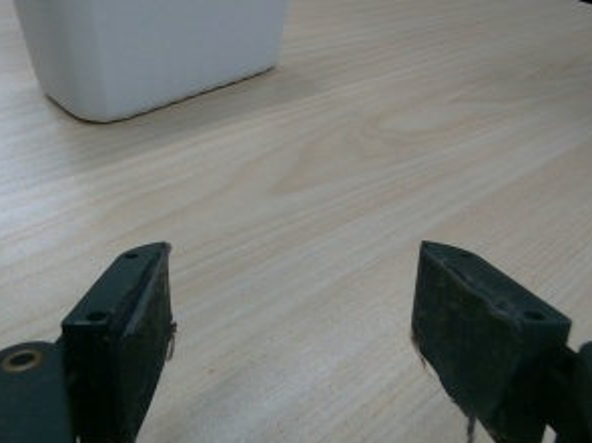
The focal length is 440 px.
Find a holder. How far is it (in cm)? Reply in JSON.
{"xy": [149, 51], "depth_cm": 20.6}
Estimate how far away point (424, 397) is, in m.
0.131
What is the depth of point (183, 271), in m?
0.158
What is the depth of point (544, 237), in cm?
19.1
